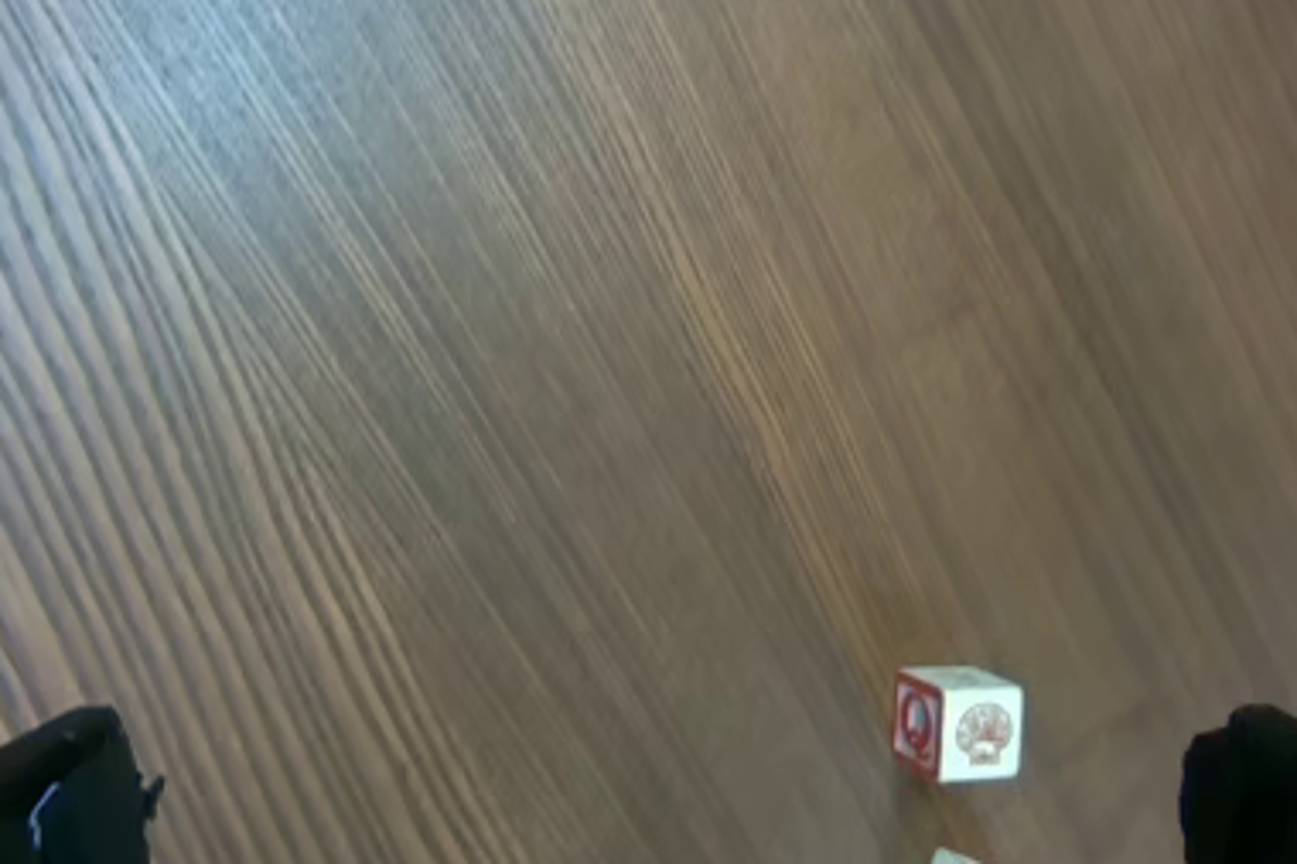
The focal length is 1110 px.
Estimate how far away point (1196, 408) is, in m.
0.426
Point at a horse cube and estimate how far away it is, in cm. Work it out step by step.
Location: (957, 701)
Opposite edges: (895, 723), (1022, 723)
Apparent size = 1022 − 895 = 127 px
Actual size ≈ 4.0 cm
Distance = focal length × actual size ÷ apparent size = 1110 × 4.0 ÷ 127 = 35.0 cm
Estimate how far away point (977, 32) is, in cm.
39.4
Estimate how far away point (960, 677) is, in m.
0.368
